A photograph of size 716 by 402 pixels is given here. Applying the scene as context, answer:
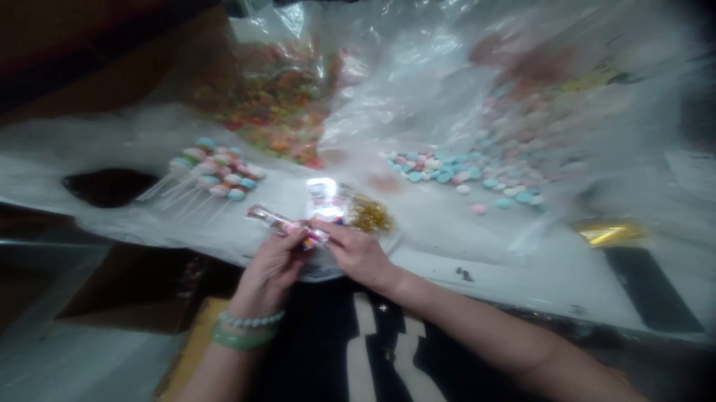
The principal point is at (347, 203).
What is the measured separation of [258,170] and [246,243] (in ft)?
0.676

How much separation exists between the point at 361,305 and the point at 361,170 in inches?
12.46

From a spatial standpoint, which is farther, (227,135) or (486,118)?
(227,135)

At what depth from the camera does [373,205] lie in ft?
1.110

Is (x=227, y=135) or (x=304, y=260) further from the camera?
(x=227, y=135)

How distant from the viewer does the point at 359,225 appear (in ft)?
1.138

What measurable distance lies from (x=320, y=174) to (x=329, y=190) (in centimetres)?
5.6

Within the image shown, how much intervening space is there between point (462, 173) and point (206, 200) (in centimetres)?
53.6

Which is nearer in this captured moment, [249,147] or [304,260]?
[304,260]

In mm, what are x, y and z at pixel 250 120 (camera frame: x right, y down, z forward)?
(-250, -283, 457)

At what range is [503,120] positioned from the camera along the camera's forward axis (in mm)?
359

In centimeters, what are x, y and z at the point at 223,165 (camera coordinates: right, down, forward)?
(-24.0, -9.7, 34.3)

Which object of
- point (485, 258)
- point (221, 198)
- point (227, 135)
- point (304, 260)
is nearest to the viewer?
point (304, 260)

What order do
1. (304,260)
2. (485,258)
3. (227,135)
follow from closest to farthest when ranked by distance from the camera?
(304,260) < (485,258) < (227,135)

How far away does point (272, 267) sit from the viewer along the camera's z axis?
0.227 m

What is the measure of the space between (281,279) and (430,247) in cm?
26.3

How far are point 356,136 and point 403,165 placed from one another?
22.5cm

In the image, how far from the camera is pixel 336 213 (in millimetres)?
345

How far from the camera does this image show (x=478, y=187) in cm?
39.6

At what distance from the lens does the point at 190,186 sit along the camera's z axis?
32.3cm

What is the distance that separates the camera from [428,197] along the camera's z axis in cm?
36.8

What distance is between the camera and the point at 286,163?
389 mm

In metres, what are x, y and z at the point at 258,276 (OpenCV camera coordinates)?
(-0.109, 0.120, 0.218)
